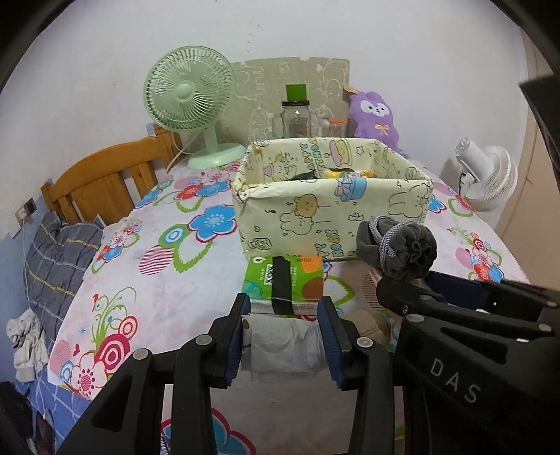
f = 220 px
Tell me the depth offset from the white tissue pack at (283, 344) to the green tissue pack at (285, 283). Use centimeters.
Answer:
Approximately 9.8 cm.
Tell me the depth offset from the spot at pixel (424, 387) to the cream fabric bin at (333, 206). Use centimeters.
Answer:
Approximately 13.7 cm.
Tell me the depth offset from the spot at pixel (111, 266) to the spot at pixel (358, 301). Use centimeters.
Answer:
Approximately -6.0 cm.
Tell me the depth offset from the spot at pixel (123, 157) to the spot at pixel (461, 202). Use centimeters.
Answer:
Approximately -26.5 cm.
